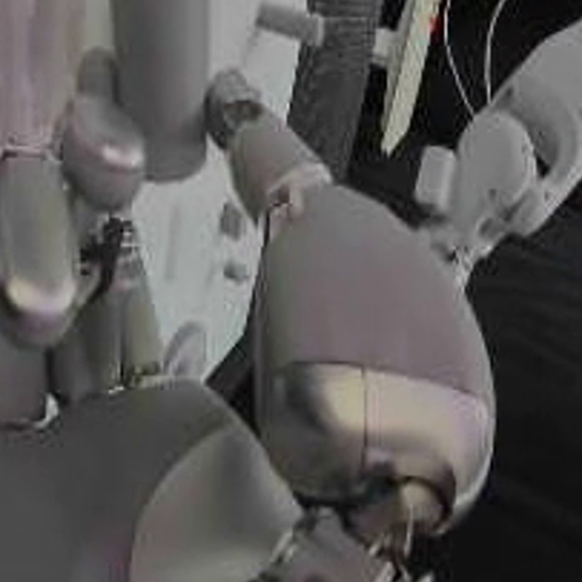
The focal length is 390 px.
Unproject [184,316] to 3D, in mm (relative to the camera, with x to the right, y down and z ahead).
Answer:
(-82, 18, 298)

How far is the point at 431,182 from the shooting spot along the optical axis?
0.372 metres

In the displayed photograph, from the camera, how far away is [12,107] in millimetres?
100

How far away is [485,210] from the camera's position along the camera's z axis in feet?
1.189

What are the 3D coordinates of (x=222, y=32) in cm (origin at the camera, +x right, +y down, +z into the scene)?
(-3.4, -11.4, 19.1)

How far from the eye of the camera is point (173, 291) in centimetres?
26.4

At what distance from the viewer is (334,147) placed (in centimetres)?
57.6

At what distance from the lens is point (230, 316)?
0.405 meters

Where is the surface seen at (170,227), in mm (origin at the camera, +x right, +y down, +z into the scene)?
(-73, -30, 229)

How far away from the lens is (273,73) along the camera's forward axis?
11.01 inches

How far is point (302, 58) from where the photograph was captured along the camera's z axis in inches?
13.36

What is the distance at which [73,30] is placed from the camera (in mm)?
110
